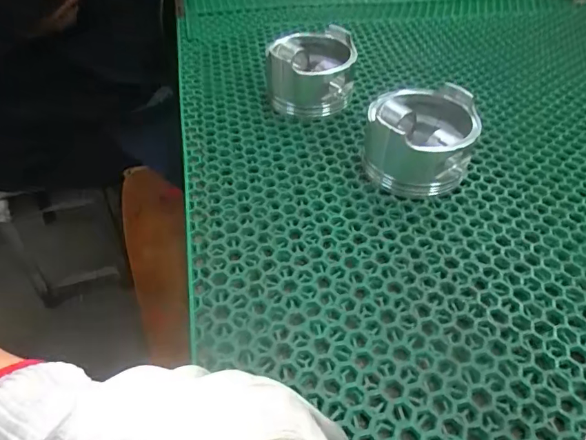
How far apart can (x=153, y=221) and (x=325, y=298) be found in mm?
540

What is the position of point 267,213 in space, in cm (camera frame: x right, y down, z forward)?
(-1.8, -0.5, 31.2)

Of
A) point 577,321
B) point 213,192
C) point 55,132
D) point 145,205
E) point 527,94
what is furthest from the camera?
point 145,205

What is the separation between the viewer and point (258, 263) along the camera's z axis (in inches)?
11.06

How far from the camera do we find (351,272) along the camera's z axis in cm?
27.8

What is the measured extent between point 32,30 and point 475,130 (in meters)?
0.483

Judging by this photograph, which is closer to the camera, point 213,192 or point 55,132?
point 213,192

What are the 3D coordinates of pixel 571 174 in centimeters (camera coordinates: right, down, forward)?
(26.8, -4.4, 42.6)

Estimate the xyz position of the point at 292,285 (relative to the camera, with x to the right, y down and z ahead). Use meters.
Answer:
(0.000, 0.040, 0.271)

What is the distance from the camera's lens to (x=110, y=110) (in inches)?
26.74

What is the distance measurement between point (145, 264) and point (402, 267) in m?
0.605

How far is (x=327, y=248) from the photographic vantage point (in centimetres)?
29.2

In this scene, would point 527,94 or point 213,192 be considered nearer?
point 213,192

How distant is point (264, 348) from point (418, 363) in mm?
83

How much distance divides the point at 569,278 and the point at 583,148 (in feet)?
0.808

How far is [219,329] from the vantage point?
247 millimetres

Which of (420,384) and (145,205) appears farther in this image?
(145,205)

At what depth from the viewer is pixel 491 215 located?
1.024 ft

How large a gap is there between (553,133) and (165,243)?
59.1cm

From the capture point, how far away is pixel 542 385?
22.6cm

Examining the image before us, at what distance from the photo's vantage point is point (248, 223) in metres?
0.306

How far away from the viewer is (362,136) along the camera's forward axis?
366mm

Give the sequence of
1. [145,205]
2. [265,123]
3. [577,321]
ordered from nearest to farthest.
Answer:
1. [577,321]
2. [265,123]
3. [145,205]
